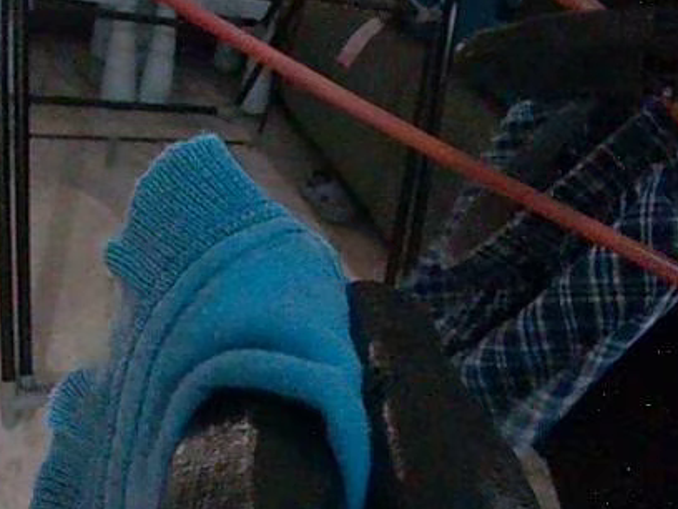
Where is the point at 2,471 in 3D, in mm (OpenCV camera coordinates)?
(-383, 247, 728)

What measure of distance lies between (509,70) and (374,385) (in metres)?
0.20

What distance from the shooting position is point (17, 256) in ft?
2.37

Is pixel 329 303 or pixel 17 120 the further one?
pixel 17 120

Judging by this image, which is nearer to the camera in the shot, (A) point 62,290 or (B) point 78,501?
(B) point 78,501

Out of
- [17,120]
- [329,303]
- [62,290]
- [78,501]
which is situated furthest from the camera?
[62,290]

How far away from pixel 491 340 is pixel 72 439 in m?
0.40

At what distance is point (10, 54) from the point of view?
65.3 centimetres

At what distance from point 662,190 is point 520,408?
0.16 metres

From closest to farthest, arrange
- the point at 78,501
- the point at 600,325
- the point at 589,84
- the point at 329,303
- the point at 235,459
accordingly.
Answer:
the point at 235,459 → the point at 329,303 → the point at 78,501 → the point at 589,84 → the point at 600,325

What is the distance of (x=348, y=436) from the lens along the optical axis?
6.1 cm

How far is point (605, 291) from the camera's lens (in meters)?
0.42

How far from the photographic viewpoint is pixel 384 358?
7.3 cm

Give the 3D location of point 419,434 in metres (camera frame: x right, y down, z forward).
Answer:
(0.007, 0.017, 0.063)

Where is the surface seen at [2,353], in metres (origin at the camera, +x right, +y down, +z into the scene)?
(-0.382, 0.112, 0.732)

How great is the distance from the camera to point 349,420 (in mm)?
62

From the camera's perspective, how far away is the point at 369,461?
2.45 inches

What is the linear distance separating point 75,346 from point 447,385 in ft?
3.00

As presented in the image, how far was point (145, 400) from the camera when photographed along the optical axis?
7.9cm

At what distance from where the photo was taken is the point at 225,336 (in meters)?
0.07

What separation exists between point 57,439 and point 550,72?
0.20m

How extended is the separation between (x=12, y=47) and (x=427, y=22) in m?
0.55

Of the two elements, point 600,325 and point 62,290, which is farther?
point 62,290
